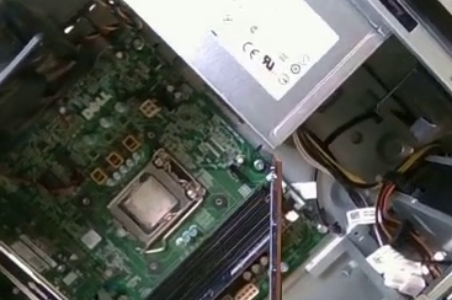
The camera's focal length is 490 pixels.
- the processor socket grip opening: 0.067 m
